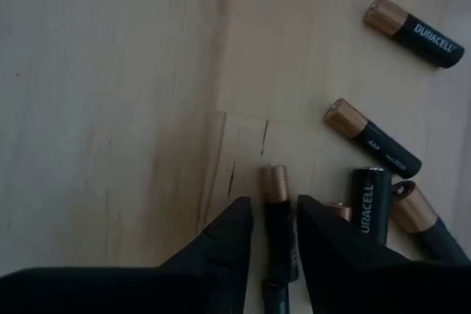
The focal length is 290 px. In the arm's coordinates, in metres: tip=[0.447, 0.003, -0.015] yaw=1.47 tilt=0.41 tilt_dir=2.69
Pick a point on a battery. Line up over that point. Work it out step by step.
Battery: at (276, 210)
Spot straight below the gripper: (265, 206)
Error right in the image ≈ 0.003 m
Error up in the image ≈ -0.001 m
Image right, in the arm's axes = (cos(yaw), sin(yaw)) = (cos(1.47), sin(1.47)) = (0.101, 0.995)
Image up, in the arm's axes = (-sin(yaw), cos(yaw)) = (-0.995, 0.101)
Move = error right · image right + error up · image up = 0.003 · (0.101, 0.995) + (-0.001) · (-0.995, 0.101) = (0.001, 0.003) m
Target = tip + move = (0.447, 0.003) + (0.001, 0.003) = (0.448, 0.006) m
Length of the move = √(0.001² + 0.003²) = 0.003 m
Already lined up (within 0.02 m)? 0.003 < 0.02, so yes
